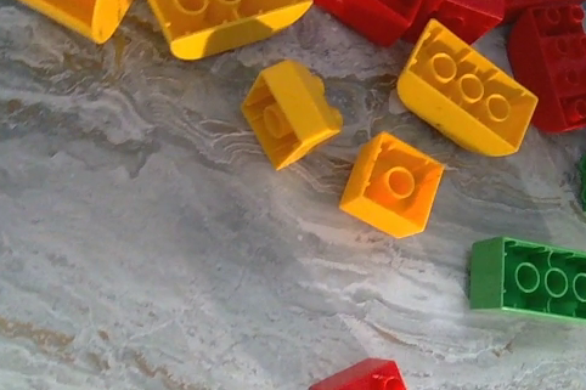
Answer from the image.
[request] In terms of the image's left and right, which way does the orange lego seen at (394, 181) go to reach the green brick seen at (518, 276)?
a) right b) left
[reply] a) right
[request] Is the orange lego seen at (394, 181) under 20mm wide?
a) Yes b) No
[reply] b) No
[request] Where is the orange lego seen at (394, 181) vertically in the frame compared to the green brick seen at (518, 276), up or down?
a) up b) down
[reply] a) up
